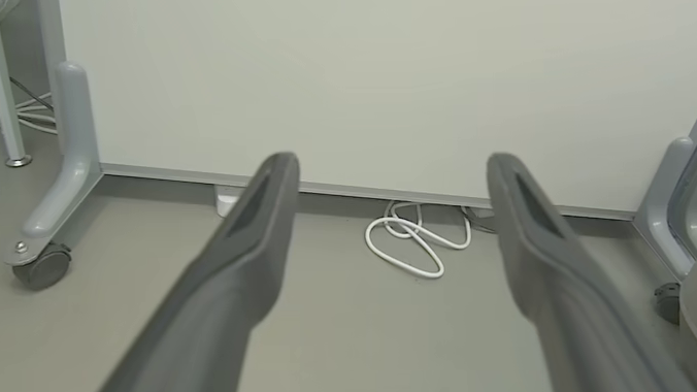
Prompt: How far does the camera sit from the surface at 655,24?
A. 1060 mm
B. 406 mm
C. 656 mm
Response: C

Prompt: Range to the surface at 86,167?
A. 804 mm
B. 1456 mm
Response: A

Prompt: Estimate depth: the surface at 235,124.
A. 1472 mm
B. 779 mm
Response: B

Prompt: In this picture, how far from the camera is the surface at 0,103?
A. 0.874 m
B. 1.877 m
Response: A

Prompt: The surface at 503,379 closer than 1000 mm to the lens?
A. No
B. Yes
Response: B

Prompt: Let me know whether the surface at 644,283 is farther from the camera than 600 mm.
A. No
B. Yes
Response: B

